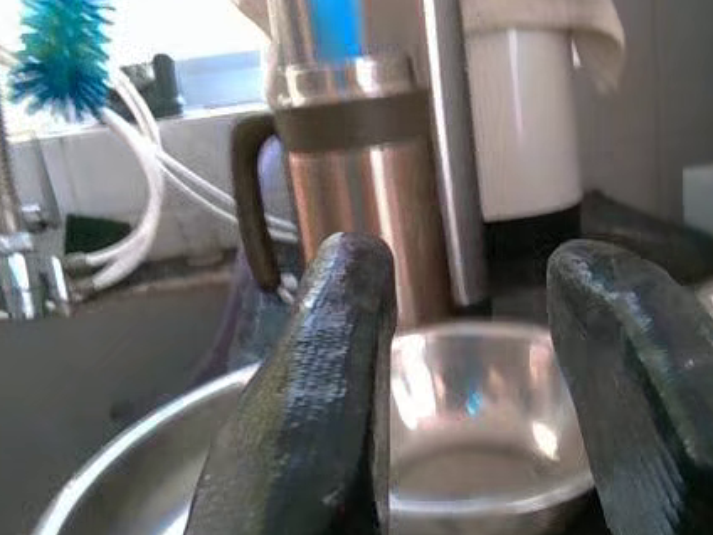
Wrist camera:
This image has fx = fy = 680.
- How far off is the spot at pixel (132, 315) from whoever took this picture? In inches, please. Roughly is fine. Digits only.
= 23
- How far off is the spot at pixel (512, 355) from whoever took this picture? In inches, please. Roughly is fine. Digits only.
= 11
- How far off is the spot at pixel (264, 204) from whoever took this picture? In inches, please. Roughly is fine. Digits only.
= 16
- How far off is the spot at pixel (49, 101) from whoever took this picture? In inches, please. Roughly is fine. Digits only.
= 17
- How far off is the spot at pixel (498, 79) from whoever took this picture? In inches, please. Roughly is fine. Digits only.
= 19
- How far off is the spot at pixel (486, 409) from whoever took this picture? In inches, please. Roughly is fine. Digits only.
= 11
